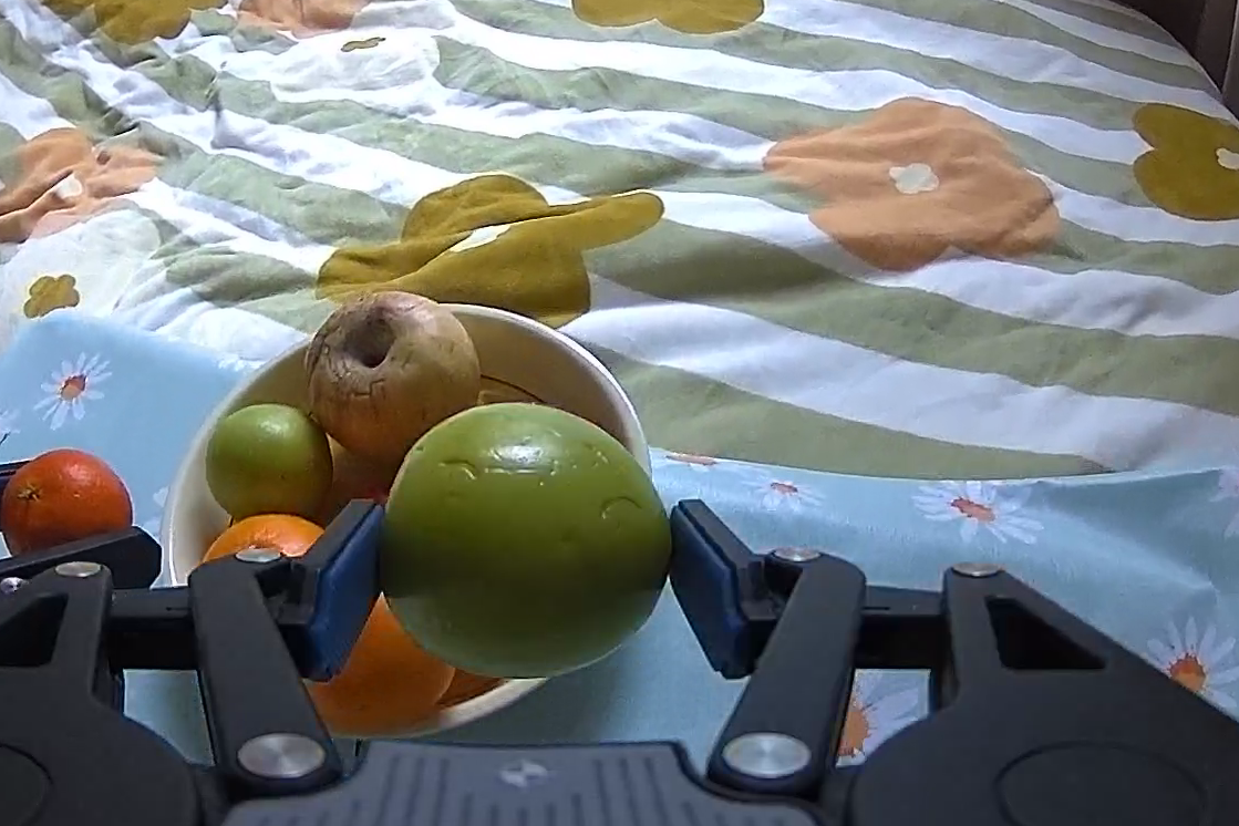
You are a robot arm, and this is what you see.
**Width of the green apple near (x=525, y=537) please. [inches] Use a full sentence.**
The true width of the green apple near (x=525, y=537) is 2 inches.

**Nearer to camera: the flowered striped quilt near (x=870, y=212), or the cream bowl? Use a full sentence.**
Comparing how far the flowered striped quilt and the cream bowl are from the camera, the nearer is the cream bowl.

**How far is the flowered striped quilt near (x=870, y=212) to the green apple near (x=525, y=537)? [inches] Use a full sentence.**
The direct distance between the flowered striped quilt near (x=870, y=212) and the green apple near (x=525, y=537) works out to 26 inches.

